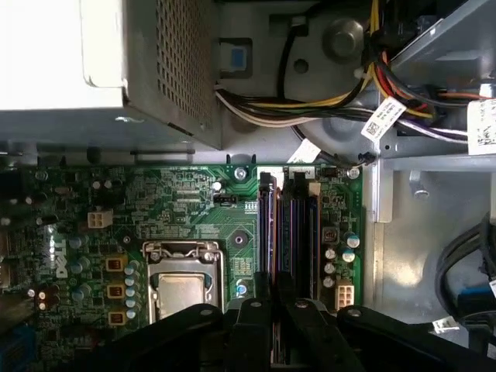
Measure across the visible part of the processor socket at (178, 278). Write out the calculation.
Actual span: about 5.0 cm
Edge pixels: (148, 282), (223, 274)
Apparent span = sqrt((223 - 148)^2 + (282 - 274)^2) = 75 px
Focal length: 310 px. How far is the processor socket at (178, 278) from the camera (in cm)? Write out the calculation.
Depth = focal length * actual span / apparent span = 310 * 5.0 / 75 = 20.7 cm
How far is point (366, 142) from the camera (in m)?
0.20
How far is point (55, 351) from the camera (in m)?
0.21
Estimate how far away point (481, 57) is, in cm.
13.9
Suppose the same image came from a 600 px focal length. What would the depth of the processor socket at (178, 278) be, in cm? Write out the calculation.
Depth = focal length * actual span / apparent span = 600 * 5.0 / 75 = 40.0 cm
